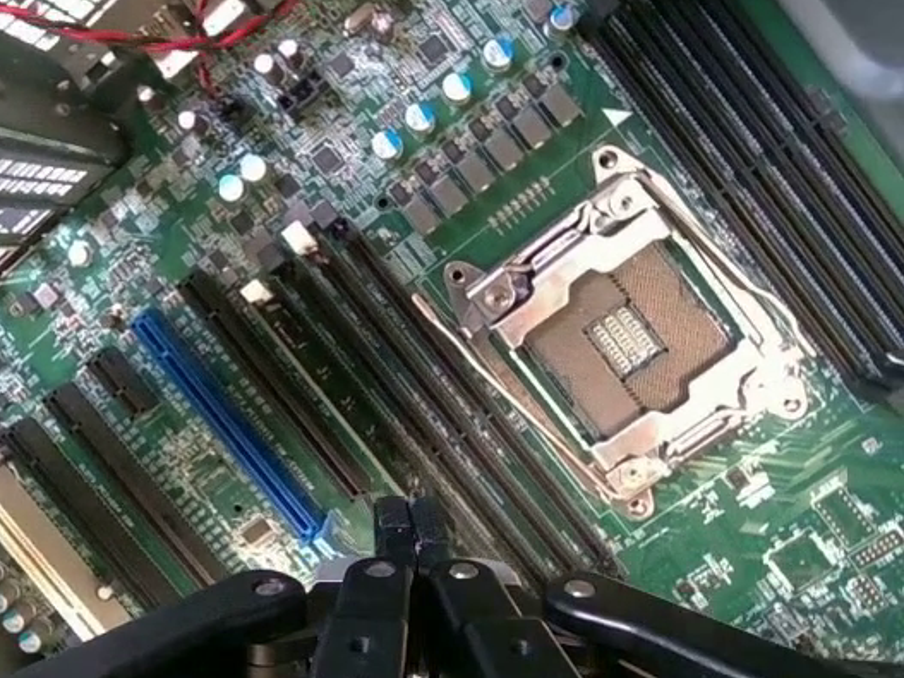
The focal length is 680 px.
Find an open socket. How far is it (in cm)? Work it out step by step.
Pixel: (632, 335)
Endpoints: (550, 226), (718, 441)
Size in pixels = √((718 - 550)² + (441 - 226)²) = 273 px
Real size ≈ 8.4 cm
Depth = focal length · real size / size in pixels = 680 · 8.4 / 273 = 20.9 cm
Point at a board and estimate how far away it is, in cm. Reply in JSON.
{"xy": [374, 127], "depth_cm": 20.9}
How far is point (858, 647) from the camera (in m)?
0.213
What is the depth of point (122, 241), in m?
0.223
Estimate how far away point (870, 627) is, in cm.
21.1
